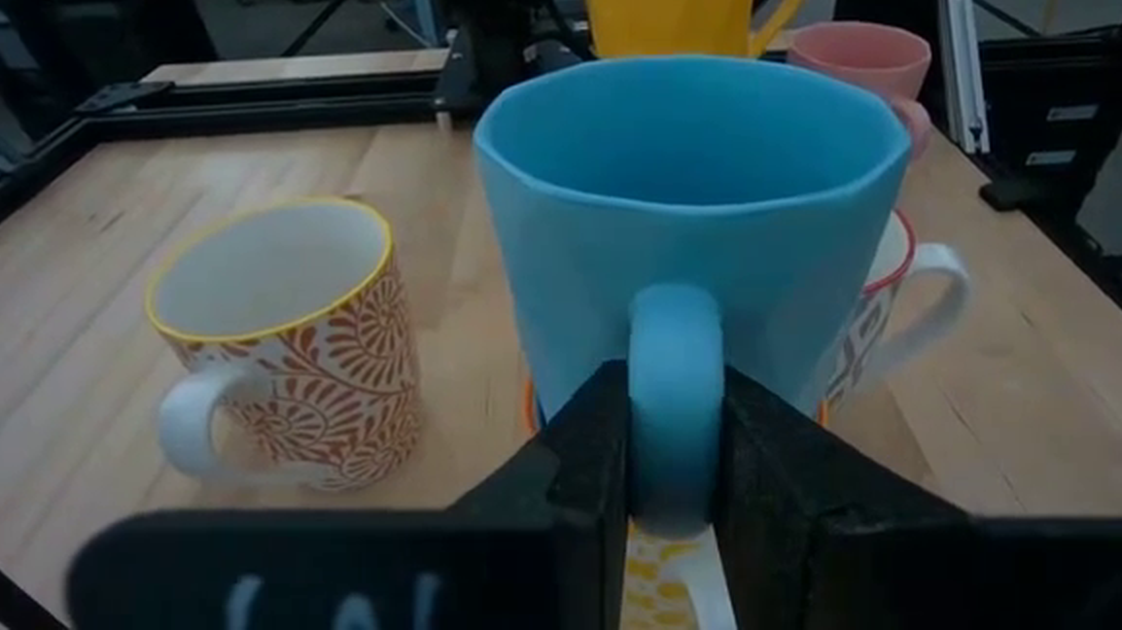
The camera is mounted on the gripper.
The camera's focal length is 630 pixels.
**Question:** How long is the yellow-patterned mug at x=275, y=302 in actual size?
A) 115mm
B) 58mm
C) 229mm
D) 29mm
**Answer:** A

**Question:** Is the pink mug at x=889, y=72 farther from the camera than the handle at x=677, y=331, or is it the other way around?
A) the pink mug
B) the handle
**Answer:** A

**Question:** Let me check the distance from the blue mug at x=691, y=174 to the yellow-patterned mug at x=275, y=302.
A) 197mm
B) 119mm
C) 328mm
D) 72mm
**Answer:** A

